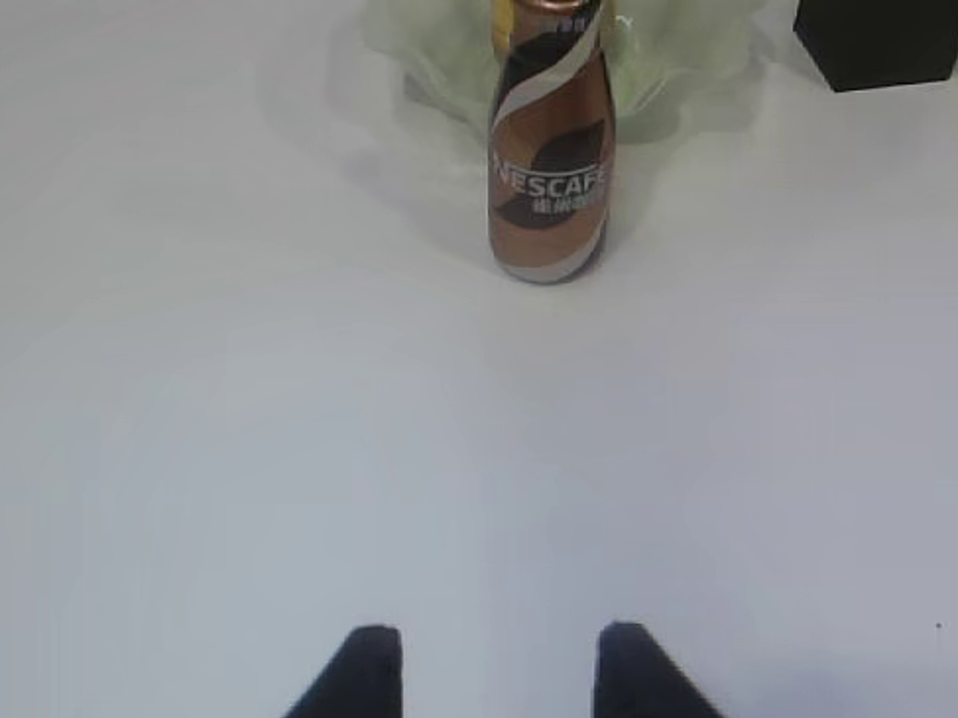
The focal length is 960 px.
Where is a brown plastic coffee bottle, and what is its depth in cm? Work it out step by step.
Location: (549, 178)
Edges: (490, 141), (614, 141)
Apparent size = 614 - 490 = 124 px
True size ~ 5.4 cm
Depth = focal length * true size / apparent size = 960 * 5.4 / 124 = 41.8 cm
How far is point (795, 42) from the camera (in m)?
0.598
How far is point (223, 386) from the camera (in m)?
0.435
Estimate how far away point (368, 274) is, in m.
0.478
